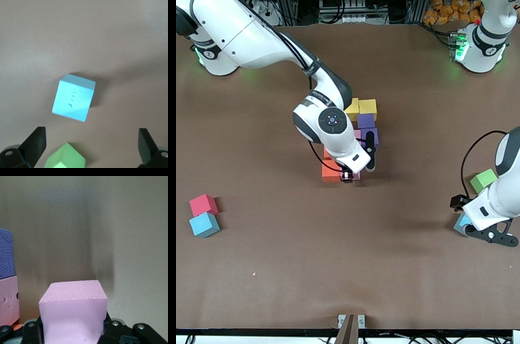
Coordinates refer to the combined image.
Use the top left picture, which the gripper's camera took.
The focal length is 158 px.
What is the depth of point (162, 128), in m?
0.342
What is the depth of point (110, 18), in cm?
29.8
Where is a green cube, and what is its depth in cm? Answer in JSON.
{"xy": [65, 162], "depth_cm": 30.0}
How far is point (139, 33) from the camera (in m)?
0.303
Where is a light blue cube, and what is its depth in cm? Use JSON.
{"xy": [73, 98], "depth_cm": 26.4}
